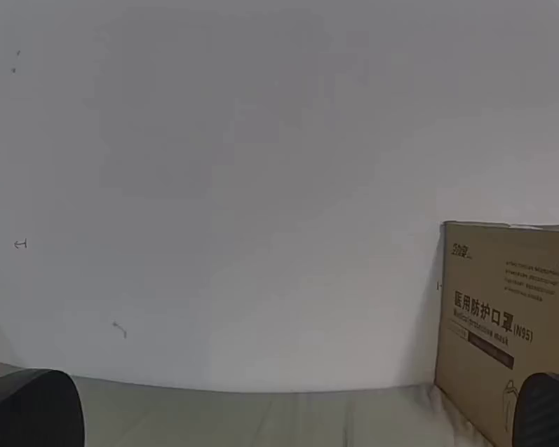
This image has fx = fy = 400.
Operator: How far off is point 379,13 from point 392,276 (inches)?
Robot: 30.6 inches
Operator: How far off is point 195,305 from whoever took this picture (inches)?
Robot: 42.1 inches
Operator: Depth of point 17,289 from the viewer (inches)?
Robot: 41.6 inches
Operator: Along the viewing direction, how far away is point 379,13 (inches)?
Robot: 41.5 inches
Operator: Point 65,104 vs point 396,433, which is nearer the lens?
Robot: point 396,433
